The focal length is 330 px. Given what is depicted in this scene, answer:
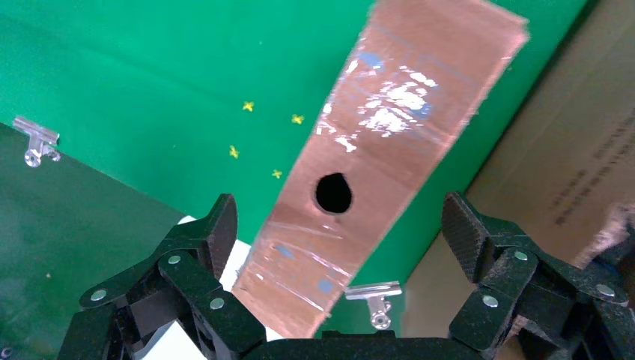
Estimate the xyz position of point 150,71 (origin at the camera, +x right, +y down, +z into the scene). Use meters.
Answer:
(-0.206, -0.136, 0.394)

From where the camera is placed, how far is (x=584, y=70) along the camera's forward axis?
25.6 cm

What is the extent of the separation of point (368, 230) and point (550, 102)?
0.797 ft

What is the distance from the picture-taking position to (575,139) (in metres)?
0.231

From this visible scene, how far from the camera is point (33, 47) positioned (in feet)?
1.364

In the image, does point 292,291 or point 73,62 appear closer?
point 292,291

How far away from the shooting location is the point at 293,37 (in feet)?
1.119

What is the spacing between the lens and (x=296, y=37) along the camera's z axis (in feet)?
1.117

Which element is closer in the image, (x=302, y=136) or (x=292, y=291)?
(x=292, y=291)

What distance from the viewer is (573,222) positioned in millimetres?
200

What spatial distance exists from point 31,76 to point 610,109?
2.050 ft

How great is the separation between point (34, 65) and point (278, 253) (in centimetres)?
48.0

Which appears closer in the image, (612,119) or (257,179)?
(612,119)

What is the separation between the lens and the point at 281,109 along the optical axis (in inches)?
14.83

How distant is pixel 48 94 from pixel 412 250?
53.1 centimetres

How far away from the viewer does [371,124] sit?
5.40 inches

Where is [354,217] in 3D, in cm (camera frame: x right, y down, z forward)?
(1.6, 1.5, 15.1)

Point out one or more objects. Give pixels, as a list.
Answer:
- box (397, 127)
